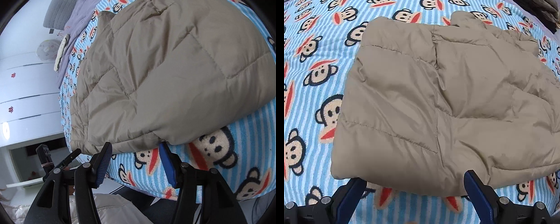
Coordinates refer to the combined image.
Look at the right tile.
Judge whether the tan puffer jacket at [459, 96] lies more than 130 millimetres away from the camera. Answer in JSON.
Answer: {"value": true}
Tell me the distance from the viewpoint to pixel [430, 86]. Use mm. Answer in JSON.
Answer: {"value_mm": 162}
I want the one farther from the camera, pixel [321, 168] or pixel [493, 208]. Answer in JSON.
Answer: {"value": "pixel [321, 168]"}
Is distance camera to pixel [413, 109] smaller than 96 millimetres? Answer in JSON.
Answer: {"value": false}
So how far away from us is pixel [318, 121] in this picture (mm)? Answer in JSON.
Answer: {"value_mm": 183}
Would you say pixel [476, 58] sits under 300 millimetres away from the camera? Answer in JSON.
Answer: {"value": true}
